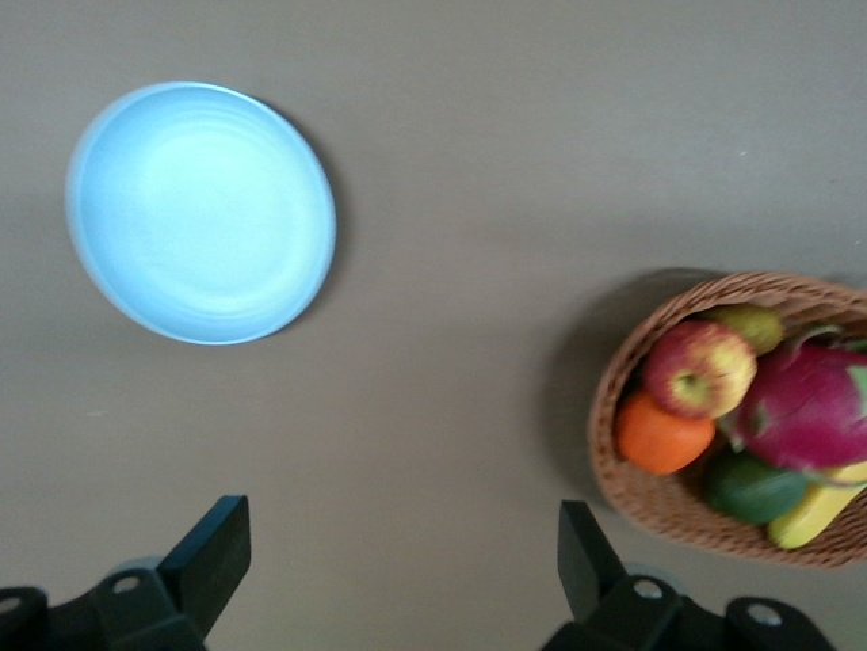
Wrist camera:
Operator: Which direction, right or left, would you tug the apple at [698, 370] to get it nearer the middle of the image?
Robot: left
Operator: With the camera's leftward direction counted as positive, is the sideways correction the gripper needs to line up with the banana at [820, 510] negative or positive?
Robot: negative
